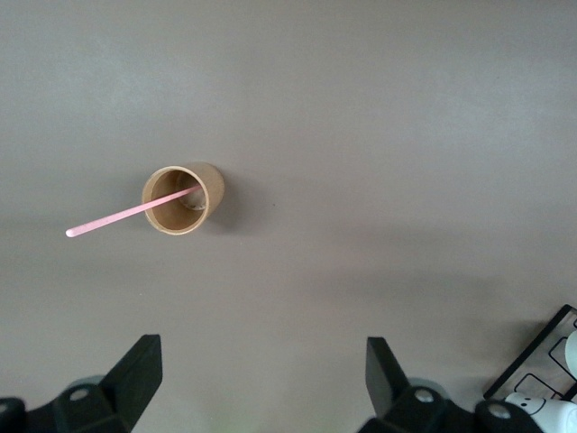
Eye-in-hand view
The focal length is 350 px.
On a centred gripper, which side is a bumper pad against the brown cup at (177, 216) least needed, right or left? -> right
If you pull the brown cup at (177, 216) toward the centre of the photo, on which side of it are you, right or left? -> right
